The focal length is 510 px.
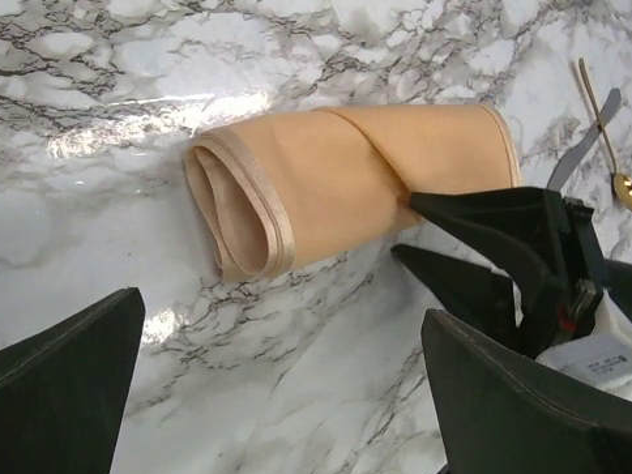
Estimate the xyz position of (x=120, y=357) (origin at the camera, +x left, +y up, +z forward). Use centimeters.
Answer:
(5.2, -3.2, 13.3)

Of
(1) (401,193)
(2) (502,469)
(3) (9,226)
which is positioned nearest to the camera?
(2) (502,469)

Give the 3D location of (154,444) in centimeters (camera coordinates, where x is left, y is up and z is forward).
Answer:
(7.8, -10.0, 24.0)

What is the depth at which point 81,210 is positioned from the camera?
8.61 inches

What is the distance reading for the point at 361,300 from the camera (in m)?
0.333

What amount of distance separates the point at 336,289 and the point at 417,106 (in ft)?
0.429

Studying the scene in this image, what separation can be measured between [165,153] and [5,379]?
0.171 m

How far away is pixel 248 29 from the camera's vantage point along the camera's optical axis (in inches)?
10.87

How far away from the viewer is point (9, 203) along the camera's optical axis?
7.90 inches

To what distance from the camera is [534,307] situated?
0.785 feet

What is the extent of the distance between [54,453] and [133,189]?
15.5 centimetres

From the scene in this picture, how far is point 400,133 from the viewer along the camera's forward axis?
311mm

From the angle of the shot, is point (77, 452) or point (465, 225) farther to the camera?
point (465, 225)

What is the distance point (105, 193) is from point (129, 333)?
0.106 meters

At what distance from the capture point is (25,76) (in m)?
0.205

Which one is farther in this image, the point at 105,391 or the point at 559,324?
the point at 559,324

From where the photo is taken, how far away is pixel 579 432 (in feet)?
0.211

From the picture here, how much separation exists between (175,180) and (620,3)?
0.616m

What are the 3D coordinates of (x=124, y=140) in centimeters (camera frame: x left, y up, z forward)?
(8.7, 4.4, 23.2)

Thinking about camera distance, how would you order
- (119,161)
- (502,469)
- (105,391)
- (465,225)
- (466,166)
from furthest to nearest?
(466,166), (465,225), (119,161), (105,391), (502,469)

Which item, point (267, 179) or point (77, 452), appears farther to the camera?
point (267, 179)

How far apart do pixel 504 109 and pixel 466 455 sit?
1.299 ft

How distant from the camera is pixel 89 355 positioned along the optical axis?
0.373 ft
